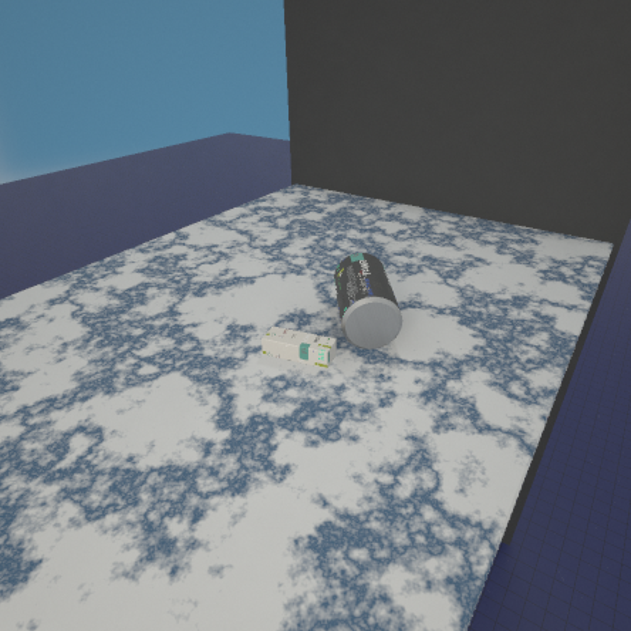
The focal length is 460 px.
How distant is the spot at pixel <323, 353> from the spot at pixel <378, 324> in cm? 6.8
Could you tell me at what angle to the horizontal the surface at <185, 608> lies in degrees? 0
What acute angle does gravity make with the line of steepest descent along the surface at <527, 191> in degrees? 0
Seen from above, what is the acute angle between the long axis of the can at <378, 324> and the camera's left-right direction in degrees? 88
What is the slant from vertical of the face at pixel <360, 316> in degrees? 1
